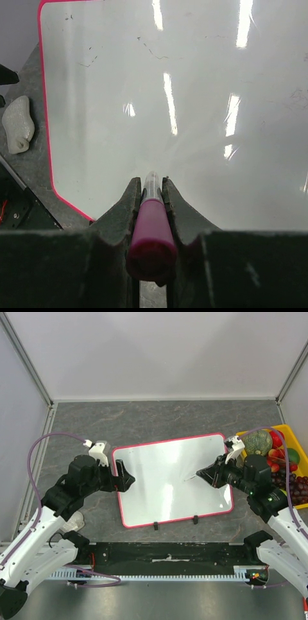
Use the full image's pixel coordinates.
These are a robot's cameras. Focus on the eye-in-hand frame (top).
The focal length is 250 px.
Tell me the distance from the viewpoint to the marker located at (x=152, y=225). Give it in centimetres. It's about 7.8 centimetres away.
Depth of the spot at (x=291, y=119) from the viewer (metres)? It's roughly 0.179 metres from the lens.
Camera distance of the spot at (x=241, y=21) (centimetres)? 18.4 centimetres or so.
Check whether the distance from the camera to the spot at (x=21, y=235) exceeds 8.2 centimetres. Nope
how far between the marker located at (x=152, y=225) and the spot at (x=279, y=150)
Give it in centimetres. Looks like 14.6 centimetres.
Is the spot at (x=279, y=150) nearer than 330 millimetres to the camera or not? Yep
